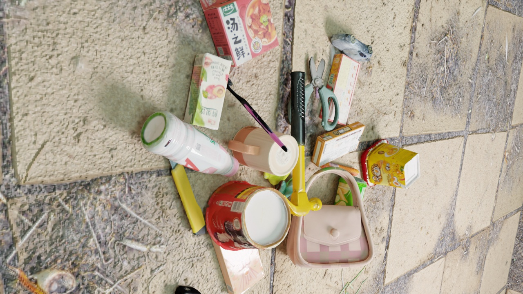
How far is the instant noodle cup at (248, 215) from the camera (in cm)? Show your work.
Endpoints: (205, 215), (290, 215)
Real span ≈ 15.9 cm
Span in pixels = 290 − 205 = 85 px
Focal length ≈ 370 px
Depth = focal length × real span / span in pixels = 370 × 15.9 / 85 = 69.2 cm
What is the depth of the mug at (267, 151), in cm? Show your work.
Endpoints: (228, 142), (298, 159)
Real span ≈ 13.4 cm
Span in pixels = √((298 − 228)² + (159 − 142)²) = 72 px
Depth = focal length × real span / span in pixels = 370 × 13.4 / 72 = 68.9 cm
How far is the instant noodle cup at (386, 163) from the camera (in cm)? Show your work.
Endpoints: (361, 163), (419, 163)
Real span ≈ 15.8 cm
Span in pixels = 419 − 361 = 58 px
Depth = focal length × real span / span in pixels = 370 × 15.8 / 58 = 100.8 cm
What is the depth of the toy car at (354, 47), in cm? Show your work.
Endpoints: (332, 35), (370, 58)
Real span ≈ 10.2 cm
Span in pixels = √((370 − 332)² + (58 − 35)²) = 44 px
Depth = focal length × real span / span in pixels = 370 × 10.2 / 44 = 85.8 cm
